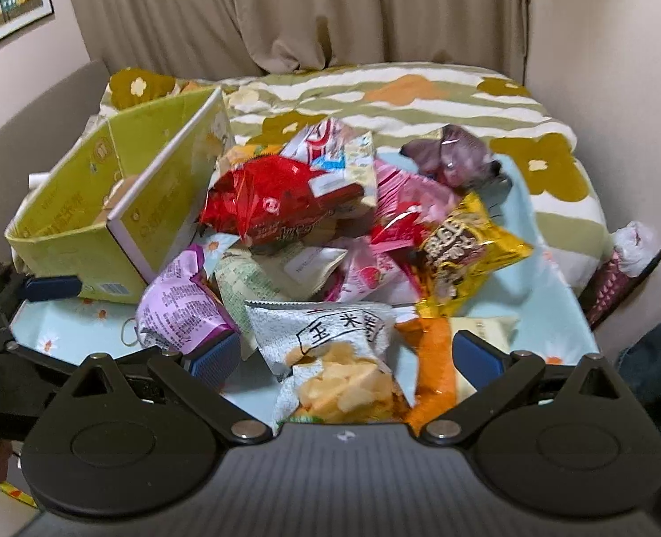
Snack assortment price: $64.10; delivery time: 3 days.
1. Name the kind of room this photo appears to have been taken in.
It appears to be a bedroom.
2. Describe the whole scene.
A pile of colorful snack packets sits on a light blue surface next to an open yellow-green box. Behind them is a bed with a striped, flowered quilt, and a brownish curtain hangs at the back. Dark gripper parts with blue pads fill the bottom of the view.
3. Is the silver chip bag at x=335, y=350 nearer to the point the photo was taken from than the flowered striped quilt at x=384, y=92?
yes
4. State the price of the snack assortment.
$64.10
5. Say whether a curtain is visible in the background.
Yes, it is.
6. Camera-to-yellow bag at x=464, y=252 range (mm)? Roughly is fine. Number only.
237
